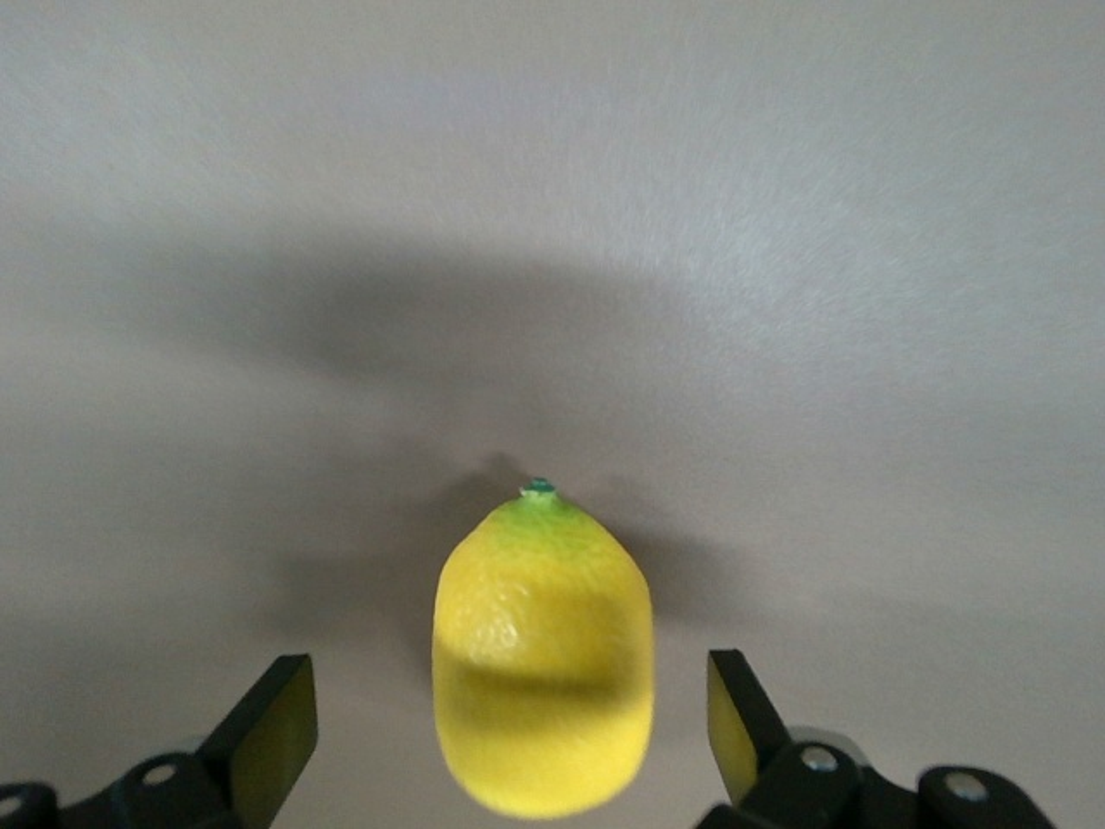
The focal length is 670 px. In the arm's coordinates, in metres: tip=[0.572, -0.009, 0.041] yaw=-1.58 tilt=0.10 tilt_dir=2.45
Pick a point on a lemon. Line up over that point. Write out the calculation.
Lemon: pixel (544, 653)
Going straight down, the gripper lands at: (512, 660)
Gap right in the picture ~ 0.009 m
Gap up in the picture ~ 0.013 m
Picture right, in the arm's axes = (cos(yaw), sin(yaw)) = (cos(-1.58), sin(-1.58)) = (-0.009, -1.000)
Picture up, in the arm's axes = (-sin(yaw), cos(yaw)) = (1.000, -0.009)
Move = gap right * picture right + gap up * picture up = 0.009 * (-0.009, -1.000) + 0.013 * (1.000, -0.009) = (0.013, -0.009) m
Goal = tip + move = (0.572, -0.009) + (0.013, -0.009) = (0.585, -0.018) m
Length of the move = sqrt(0.013**2 + (-0.009)**2) = 0.016 m
Lined up before moving (within 0.02 m)? 0.016 < 0.02, so yes
